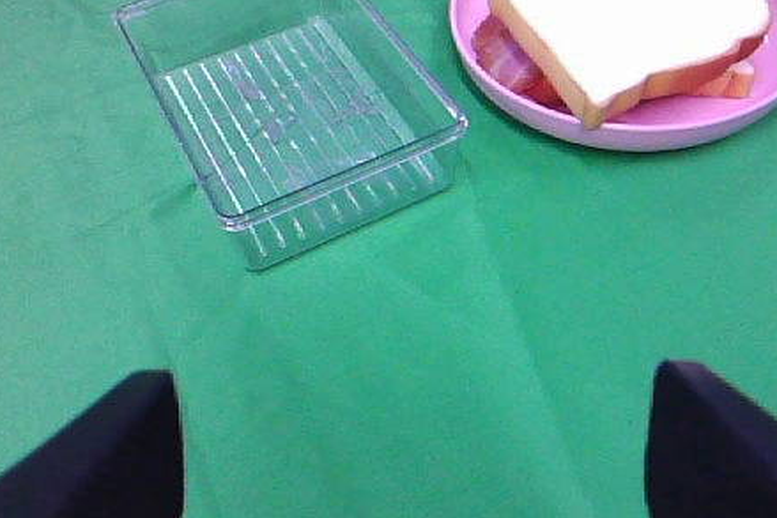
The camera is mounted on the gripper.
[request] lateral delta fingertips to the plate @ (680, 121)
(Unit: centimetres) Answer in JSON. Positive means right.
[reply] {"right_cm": 15.5}
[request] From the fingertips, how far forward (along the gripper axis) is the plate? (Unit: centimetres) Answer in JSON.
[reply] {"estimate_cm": 36.6}
